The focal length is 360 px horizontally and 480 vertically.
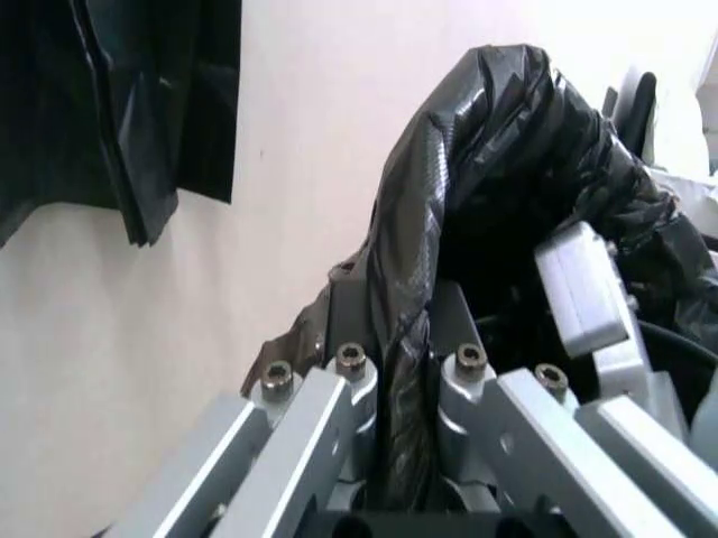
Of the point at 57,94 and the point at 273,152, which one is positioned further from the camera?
the point at 273,152

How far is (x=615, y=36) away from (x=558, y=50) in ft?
1.757

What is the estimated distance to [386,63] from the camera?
0.624 meters

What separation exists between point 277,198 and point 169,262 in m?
0.165

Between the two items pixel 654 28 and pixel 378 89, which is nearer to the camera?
pixel 378 89

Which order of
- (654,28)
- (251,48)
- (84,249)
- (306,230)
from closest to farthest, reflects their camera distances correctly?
(84,249) → (251,48) → (306,230) → (654,28)

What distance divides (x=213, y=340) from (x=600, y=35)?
4.924 ft

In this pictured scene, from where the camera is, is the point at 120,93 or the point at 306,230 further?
the point at 306,230

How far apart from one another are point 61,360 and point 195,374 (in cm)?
16.4

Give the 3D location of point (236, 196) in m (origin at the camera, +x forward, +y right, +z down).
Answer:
(0.498, -0.166, -0.080)

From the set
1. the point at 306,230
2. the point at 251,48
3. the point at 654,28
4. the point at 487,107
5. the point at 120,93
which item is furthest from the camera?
the point at 654,28

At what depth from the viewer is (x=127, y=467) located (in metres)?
0.490

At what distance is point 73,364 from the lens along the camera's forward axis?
41.2 centimetres

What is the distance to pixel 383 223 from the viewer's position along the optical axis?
0.110 metres

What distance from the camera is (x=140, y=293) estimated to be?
44.4 cm

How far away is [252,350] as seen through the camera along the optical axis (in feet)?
1.928

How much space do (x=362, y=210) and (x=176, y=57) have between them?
1.252 feet

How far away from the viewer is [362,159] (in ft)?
2.128

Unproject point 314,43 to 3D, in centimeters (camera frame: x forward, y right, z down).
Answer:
(51.6, -6.0, -24.9)

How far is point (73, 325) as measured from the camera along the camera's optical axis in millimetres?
402

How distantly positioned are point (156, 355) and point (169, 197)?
183 millimetres

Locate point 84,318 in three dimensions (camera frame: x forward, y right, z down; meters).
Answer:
(0.408, -0.311, 0.039)

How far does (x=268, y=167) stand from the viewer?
0.521 metres
